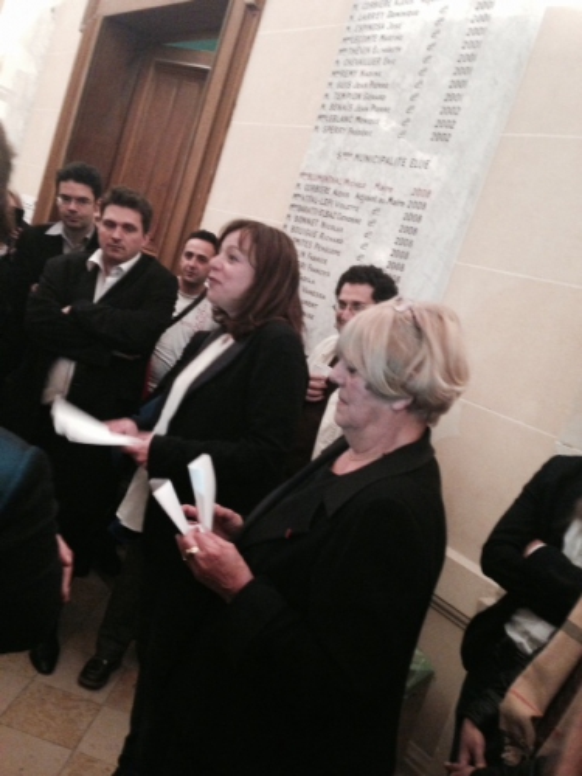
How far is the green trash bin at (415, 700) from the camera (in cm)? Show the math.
Edge pixels: (427, 660), (396, 762)
Real size ≈ 37.0 cm
Size in the image = √((427 − 396)² + (762 − 660)²) = 107 px
Focal length ≈ 680 px
Depth = focal length × real size / size in the image = 680 × 37.0 / 107 = 235.1 cm
